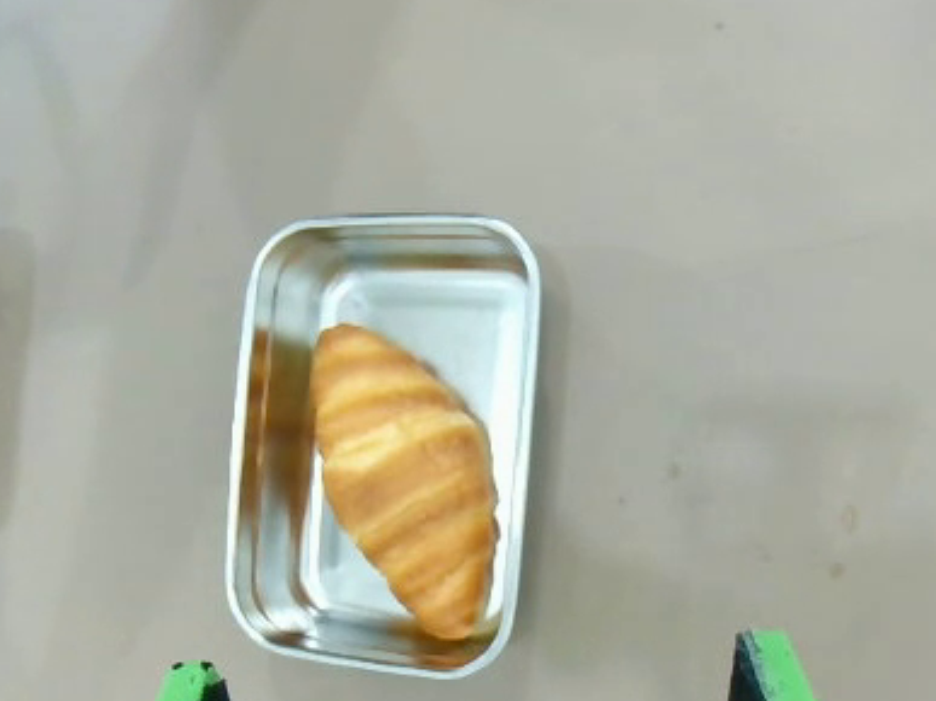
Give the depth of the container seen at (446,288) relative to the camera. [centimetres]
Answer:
39.3cm
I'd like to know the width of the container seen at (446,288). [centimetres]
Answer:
12.6cm
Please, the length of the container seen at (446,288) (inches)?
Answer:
7.5in
